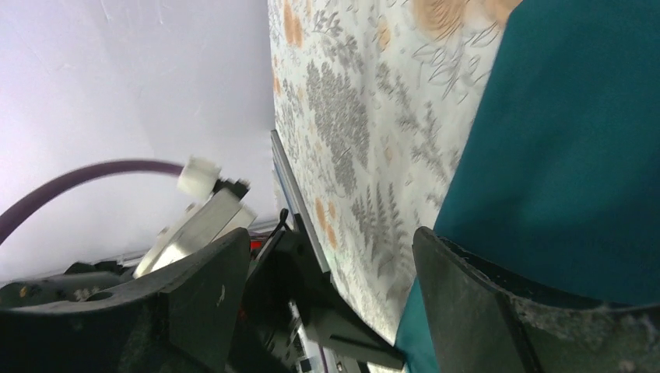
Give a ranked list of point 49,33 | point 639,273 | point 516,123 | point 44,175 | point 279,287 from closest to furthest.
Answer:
point 639,273 < point 516,123 < point 279,287 < point 49,33 < point 44,175

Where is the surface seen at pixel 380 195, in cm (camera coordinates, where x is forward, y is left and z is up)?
(22.9, -3.2, -0.3)

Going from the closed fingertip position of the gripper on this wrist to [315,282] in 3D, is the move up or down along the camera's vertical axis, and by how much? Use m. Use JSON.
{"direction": "down", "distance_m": 0.043}

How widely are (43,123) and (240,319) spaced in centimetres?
55.8

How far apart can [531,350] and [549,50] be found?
0.241 feet

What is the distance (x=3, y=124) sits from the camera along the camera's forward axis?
0.499 metres

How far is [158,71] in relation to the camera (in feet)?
1.717

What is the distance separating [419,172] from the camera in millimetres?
175

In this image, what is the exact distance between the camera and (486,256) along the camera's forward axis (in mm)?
124

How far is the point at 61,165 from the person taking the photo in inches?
22.48

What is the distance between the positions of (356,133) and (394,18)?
0.309ft

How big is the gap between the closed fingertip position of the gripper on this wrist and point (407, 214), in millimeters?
66

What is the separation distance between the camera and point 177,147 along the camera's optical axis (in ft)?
2.054

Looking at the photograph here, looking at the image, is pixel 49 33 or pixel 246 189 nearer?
pixel 246 189

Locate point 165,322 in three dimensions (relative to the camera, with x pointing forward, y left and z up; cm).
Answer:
(7.5, 3.7, -3.0)

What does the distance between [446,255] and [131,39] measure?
21.69 inches

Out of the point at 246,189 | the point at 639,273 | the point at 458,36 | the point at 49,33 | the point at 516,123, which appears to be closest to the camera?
the point at 639,273

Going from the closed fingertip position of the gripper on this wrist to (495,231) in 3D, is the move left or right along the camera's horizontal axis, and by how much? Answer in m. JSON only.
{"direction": "right", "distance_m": 0.058}

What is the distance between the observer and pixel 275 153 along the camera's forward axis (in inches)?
26.17

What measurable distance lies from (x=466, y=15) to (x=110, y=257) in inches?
34.17

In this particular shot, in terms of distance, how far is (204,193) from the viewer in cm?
16.4

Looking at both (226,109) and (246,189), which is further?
(226,109)

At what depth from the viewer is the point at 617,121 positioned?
7.8cm

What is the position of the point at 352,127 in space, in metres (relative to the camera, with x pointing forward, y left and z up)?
(0.255, -0.014, 0.047)

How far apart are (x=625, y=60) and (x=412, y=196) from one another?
0.120m

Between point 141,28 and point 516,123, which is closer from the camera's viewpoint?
point 516,123

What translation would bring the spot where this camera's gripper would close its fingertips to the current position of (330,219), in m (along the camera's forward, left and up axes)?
(0.223, 0.002, -0.014)
